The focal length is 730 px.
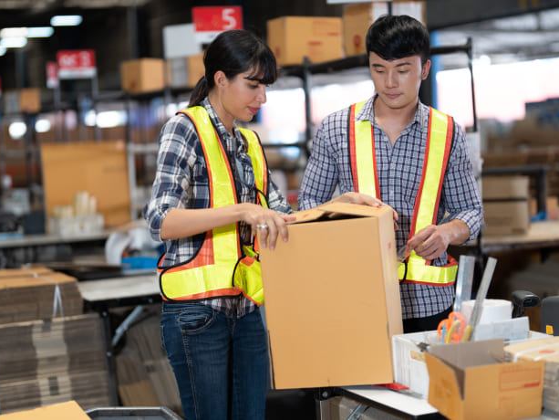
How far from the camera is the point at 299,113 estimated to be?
1853 cm

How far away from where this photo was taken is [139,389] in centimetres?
431

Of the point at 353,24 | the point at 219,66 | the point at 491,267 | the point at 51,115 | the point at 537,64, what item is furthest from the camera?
the point at 51,115

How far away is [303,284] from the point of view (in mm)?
1800

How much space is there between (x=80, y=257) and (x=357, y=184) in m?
4.36

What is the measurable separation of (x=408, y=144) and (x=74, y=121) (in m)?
21.8

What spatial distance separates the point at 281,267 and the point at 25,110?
9407mm

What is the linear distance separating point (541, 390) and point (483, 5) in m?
9.69

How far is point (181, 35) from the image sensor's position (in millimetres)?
6414

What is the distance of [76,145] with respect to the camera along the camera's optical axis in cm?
669

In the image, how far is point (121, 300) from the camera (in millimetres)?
3963

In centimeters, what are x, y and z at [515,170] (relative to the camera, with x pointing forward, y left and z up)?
(641, -206, 35)

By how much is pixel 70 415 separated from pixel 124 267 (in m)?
3.23

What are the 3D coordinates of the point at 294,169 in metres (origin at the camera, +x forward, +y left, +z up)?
(13.35, -0.27, 0.74)

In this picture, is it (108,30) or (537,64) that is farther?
(108,30)

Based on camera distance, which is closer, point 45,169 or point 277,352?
point 277,352

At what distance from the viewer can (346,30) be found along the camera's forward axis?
4830 mm

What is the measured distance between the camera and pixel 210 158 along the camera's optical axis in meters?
2.06

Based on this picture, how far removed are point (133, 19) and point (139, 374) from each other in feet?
46.3

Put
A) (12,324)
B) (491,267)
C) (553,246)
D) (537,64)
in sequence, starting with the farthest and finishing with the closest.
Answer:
(537,64), (553,246), (12,324), (491,267)

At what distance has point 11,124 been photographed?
65.1 feet

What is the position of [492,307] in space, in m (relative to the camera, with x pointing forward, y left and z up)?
(1.82, -0.53, -0.24)

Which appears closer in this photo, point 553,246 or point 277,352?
point 277,352
